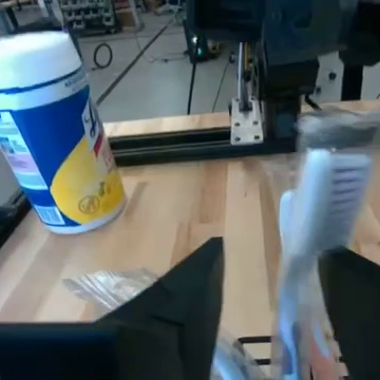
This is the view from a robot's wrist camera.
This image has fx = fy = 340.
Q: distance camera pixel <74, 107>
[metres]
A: Estimated at 0.398m.
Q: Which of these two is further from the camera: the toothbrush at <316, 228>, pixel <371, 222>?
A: Probably pixel <371, 222>.
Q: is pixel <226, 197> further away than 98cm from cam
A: no
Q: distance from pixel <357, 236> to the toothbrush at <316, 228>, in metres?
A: It comes to 0.313m.
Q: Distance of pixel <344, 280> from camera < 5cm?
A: no
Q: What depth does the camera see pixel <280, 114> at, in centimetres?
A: Maybe 51.3cm.
